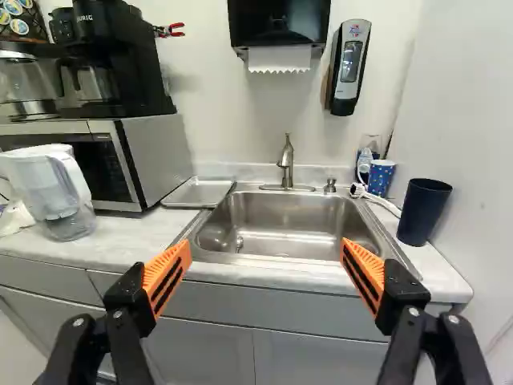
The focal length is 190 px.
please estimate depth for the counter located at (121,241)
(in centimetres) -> approximately 55.1 cm
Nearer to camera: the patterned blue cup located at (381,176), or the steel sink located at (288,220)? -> the patterned blue cup
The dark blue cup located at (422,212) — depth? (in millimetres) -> approximately 468 mm
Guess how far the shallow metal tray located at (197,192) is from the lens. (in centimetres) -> approximately 83.5 cm
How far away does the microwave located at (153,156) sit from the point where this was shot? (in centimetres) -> approximately 67.6 cm
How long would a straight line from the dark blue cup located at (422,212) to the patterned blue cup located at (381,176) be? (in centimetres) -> approximately 29.7 cm
